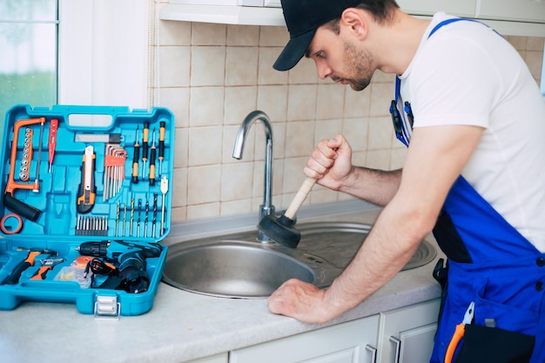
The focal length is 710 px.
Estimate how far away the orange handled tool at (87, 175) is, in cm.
180.9
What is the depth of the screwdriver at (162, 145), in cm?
184.7
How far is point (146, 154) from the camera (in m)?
1.842
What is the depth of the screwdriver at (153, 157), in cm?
183.5
